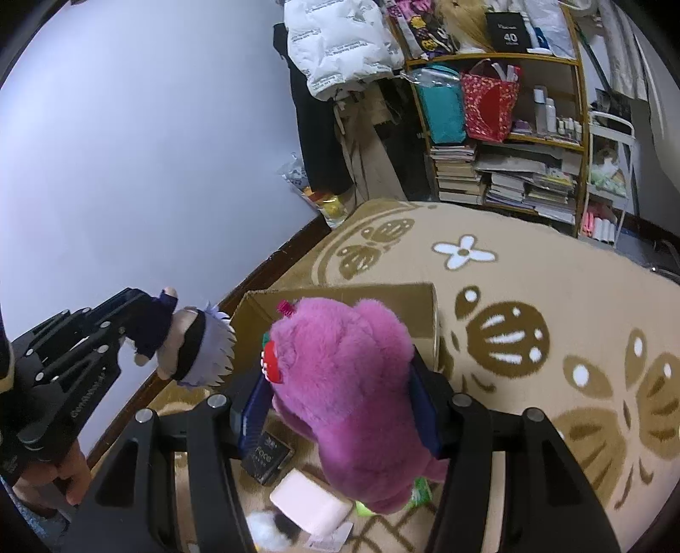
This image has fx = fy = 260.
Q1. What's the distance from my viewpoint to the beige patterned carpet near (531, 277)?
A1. ~324 mm

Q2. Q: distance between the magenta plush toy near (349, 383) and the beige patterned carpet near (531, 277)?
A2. ~379 mm

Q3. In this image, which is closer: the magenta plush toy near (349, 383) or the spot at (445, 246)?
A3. the magenta plush toy near (349, 383)

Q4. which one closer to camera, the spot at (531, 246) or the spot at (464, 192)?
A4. the spot at (531, 246)

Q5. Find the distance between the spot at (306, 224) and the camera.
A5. ~1426 mm

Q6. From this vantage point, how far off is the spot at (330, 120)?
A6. ~924 mm

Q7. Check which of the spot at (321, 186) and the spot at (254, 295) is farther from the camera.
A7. the spot at (321, 186)

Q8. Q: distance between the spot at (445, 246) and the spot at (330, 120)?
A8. ~804 mm

